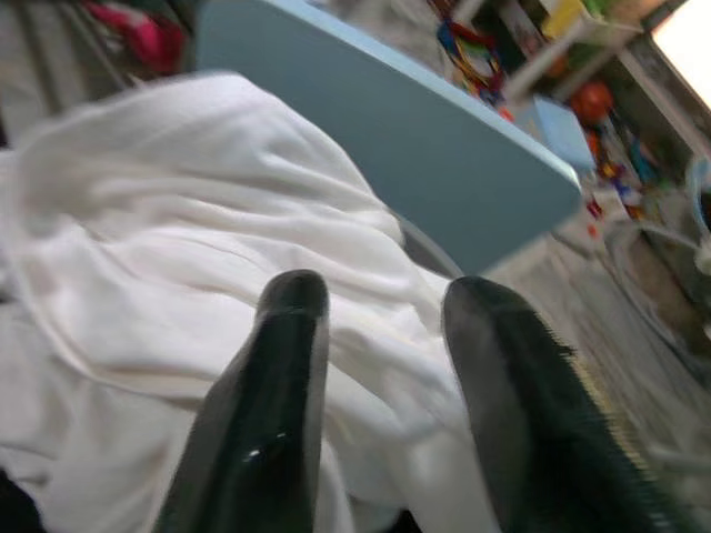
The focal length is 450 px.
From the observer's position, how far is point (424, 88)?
35.5cm

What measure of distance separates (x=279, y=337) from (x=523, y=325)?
41mm

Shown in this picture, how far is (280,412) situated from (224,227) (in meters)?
0.130

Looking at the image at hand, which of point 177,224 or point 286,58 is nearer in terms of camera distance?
point 177,224

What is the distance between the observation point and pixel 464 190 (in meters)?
0.427

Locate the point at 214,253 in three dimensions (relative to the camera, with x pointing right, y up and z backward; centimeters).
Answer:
(-5.2, 0.5, -16.3)

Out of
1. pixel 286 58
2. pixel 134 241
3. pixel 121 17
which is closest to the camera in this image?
pixel 134 241

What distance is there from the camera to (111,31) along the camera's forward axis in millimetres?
1061

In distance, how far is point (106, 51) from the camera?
103.5cm

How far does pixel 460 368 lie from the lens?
0.092 meters

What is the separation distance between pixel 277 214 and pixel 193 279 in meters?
0.049

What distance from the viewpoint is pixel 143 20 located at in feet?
3.292

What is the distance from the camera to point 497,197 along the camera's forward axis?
0.431 m

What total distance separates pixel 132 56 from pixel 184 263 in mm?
1149

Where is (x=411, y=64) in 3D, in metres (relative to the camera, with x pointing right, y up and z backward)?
(0.043, 0.164, -0.358)

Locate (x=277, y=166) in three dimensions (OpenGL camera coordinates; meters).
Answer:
(-0.033, 0.042, -0.182)

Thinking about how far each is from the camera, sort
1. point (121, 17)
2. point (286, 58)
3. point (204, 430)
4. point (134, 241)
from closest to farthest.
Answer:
point (204, 430) → point (134, 241) → point (286, 58) → point (121, 17)

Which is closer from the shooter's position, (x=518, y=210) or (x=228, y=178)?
(x=228, y=178)

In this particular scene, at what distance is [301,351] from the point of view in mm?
69

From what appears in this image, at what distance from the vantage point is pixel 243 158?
17.7 centimetres

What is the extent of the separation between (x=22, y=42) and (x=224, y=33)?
924 mm

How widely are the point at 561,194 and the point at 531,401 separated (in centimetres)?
40.9

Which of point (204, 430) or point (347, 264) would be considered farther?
point (347, 264)
